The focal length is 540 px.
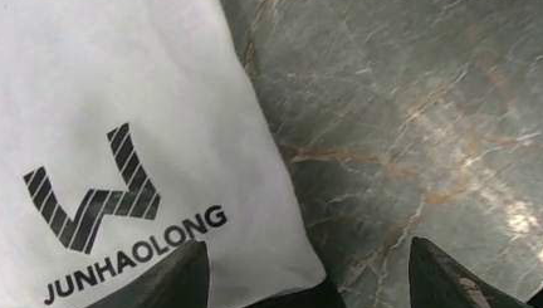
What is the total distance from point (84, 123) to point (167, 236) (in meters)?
0.043

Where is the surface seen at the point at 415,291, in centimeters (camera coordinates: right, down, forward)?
(3.6, 3.5, 13.3)

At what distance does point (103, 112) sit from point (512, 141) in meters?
0.122

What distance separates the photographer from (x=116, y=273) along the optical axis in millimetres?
167

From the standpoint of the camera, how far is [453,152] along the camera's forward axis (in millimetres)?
157

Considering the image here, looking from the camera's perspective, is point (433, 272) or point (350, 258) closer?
point (433, 272)

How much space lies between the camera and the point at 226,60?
0.542 feet

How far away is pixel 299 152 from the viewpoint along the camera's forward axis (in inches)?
6.40

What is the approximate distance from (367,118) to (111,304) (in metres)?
0.092

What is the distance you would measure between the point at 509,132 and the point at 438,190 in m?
0.027

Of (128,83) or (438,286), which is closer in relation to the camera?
(438,286)

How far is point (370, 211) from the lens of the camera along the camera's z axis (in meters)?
0.160

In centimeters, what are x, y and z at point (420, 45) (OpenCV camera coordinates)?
(4.4, -3.2, 15.8)

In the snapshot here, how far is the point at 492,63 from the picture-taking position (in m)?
0.155

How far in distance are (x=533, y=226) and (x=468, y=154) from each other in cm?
2.9

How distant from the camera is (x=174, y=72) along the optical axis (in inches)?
6.59

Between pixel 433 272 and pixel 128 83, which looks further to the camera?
pixel 128 83

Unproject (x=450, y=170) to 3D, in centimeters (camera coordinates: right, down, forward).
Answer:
(5.3, 0.5, 15.7)

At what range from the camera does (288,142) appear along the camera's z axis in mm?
163

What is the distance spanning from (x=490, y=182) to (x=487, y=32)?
4.4 centimetres

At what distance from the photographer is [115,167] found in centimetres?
16.8
